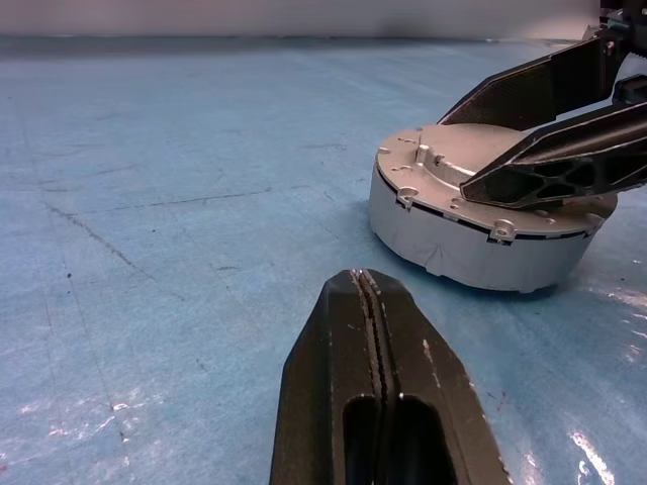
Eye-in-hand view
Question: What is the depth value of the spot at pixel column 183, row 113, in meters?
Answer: 0.287 meters.

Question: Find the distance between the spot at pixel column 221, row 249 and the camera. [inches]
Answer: 6.4 inches.

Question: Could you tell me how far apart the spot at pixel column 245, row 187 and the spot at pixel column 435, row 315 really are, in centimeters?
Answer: 11.7 centimeters.

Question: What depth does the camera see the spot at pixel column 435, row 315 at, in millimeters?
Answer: 144 millimeters.

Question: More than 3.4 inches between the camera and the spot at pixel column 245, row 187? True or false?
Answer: True.

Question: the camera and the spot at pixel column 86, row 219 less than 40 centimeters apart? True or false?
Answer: True.

